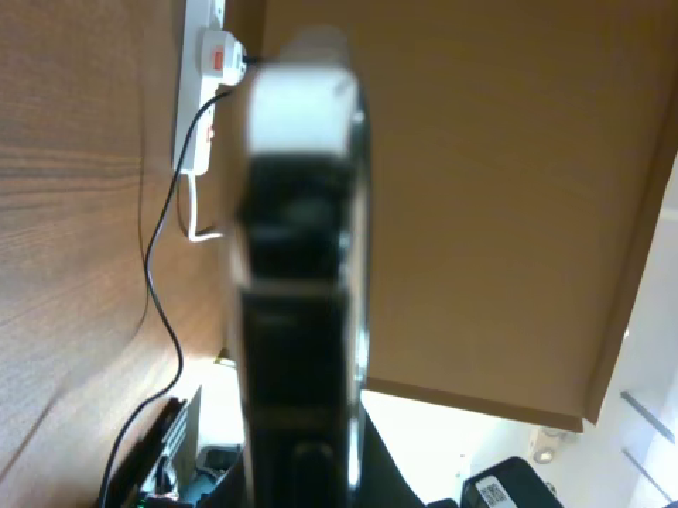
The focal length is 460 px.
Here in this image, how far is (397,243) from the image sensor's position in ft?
2.966

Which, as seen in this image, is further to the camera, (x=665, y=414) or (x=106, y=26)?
(x=665, y=414)

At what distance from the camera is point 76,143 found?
1.029 feet

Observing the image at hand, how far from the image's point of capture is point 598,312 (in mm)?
910

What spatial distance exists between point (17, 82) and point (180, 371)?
465 mm

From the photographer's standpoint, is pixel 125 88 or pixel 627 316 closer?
pixel 125 88

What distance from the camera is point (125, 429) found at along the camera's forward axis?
46.9 cm

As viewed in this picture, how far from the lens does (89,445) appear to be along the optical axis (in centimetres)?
39.8

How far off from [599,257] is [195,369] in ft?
2.515

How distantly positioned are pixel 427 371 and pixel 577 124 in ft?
1.828

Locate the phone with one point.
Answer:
[297,282]

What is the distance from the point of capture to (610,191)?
861mm

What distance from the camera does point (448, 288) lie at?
0.919 metres

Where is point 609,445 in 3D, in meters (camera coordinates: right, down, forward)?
(1.512, 1.071, 2.583)

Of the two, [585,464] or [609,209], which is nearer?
[609,209]

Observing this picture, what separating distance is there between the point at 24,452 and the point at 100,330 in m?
0.110

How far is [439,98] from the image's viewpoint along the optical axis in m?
0.840

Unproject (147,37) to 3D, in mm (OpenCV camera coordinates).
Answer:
(-168, -190, 394)
